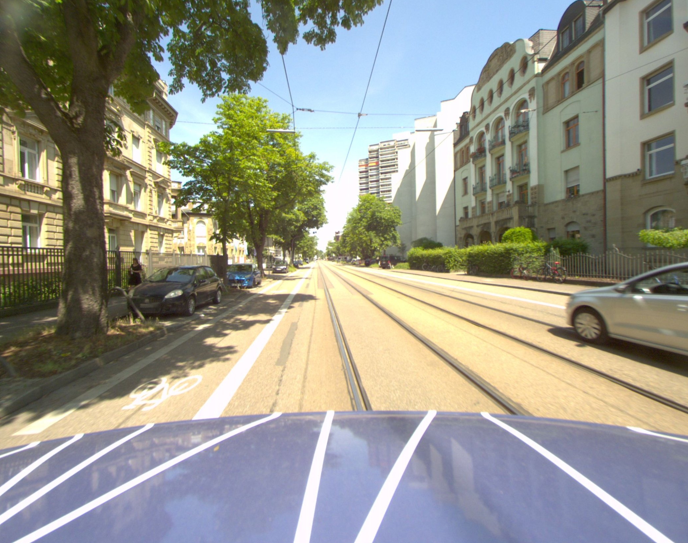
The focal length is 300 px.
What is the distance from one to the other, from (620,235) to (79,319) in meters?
24.2

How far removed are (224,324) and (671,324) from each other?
8.51 metres

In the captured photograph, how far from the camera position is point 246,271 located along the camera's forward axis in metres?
17.6

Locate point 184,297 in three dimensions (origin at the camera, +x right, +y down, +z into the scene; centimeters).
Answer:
(-455, 74, 838)

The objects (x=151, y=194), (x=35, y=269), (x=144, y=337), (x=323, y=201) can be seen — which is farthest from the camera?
(x=323, y=201)

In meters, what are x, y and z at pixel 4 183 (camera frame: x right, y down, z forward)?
(-15.72, -4.10, 13.11)

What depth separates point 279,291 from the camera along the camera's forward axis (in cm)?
1607

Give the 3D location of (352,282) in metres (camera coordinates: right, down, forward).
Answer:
(0.55, 0.69, 19.96)

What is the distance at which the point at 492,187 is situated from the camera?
28493 millimetres

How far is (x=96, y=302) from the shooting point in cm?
543

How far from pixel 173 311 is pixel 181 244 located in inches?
1436

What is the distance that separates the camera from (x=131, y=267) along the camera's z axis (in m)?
12.4

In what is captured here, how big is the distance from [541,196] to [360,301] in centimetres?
2008

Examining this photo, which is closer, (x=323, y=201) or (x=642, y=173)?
(x=642, y=173)

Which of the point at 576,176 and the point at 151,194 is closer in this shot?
the point at 576,176

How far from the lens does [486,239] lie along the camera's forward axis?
31.3 m

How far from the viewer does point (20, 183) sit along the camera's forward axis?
1375 cm

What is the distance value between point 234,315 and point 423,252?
26573 mm

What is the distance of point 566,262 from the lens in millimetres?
18402

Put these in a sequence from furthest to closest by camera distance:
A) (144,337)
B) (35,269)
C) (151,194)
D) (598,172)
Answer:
(151,194), (598,172), (35,269), (144,337)

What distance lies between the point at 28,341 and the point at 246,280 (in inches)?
443

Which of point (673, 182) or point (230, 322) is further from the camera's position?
point (673, 182)

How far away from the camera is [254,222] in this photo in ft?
77.4
